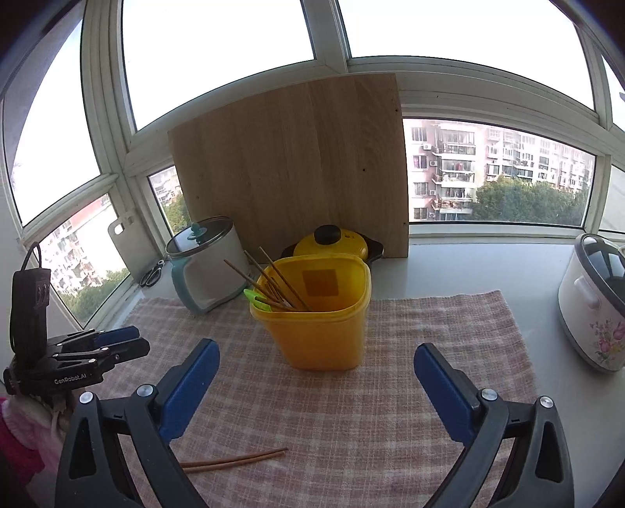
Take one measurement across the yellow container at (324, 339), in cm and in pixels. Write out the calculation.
Real size ≈ 13.3 cm
Opposite edges: (250, 312), (366, 312)
Apparent size = 366 − 250 = 116 px
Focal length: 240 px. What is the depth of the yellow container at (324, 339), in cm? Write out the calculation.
Depth = focal length × real size / apparent size = 240 × 13.3 / 116 = 27.5 cm
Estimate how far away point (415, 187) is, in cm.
55.6
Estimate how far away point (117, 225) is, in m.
0.58
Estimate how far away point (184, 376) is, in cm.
7.6
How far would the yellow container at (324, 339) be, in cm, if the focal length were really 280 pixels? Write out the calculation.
Depth = focal length × real size / apparent size = 280 × 13.3 / 116 = 32.1 cm
